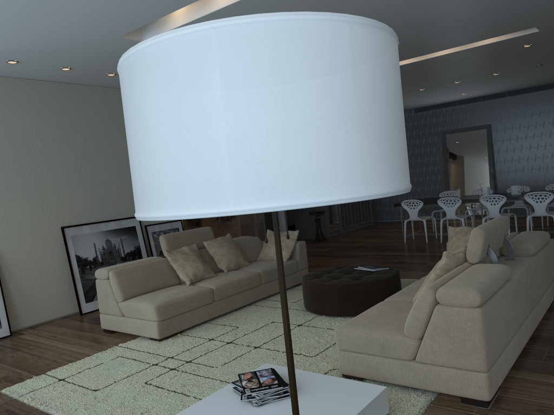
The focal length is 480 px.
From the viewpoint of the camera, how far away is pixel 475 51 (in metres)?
6.92

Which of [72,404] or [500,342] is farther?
[72,404]

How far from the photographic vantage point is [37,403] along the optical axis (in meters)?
3.42

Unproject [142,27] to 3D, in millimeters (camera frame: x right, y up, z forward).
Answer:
(-1387, 1849, 4930)

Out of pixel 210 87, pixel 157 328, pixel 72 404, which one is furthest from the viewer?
pixel 157 328

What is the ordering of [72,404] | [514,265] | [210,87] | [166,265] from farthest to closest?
1. [166,265]
2. [514,265]
3. [72,404]
4. [210,87]

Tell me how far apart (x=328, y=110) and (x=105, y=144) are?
20.7 ft

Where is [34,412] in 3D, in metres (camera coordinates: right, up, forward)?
(-1.68, -1.42, 3.33)

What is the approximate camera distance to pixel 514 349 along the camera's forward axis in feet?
10.5

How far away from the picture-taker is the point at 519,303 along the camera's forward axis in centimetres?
338

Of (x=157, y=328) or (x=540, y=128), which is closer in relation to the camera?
(x=157, y=328)

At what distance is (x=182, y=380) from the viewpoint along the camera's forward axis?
141 inches

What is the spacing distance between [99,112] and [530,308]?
5.68m

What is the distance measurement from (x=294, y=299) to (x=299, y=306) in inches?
13.5

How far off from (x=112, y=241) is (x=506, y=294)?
512 cm

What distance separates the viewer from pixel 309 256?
29.0ft

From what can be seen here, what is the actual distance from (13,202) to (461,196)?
802cm

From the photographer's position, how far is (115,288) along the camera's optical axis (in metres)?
4.88

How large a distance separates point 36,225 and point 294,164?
19.0ft

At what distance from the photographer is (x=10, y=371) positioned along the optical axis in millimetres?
4232

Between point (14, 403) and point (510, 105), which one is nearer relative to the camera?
point (14, 403)

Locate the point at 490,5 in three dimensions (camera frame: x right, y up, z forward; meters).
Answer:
(2.20, 2.08, 4.93)

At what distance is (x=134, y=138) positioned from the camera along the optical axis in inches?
41.4
